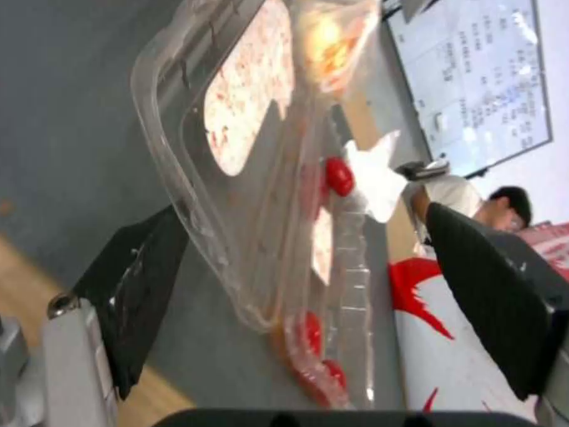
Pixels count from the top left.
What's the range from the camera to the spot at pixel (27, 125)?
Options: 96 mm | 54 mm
96 mm
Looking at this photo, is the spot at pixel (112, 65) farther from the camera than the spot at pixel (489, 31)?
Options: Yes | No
No
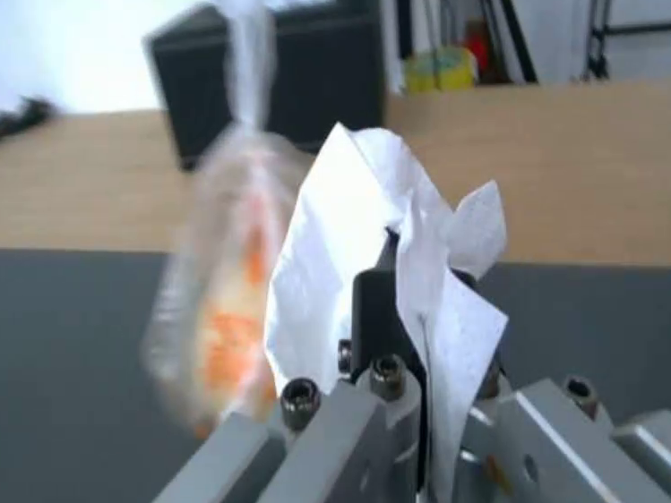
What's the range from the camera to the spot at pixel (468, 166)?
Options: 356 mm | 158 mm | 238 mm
356 mm
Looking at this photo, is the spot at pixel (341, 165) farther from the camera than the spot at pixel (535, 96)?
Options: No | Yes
No
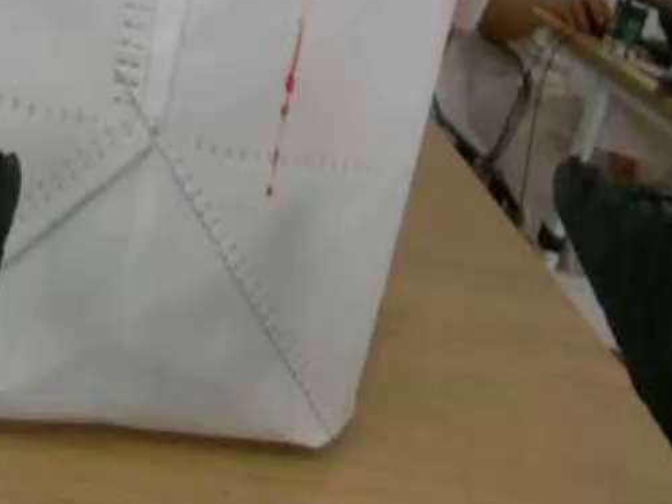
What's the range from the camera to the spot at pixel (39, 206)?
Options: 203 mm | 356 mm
203 mm
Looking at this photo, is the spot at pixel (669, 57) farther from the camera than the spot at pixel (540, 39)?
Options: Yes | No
No
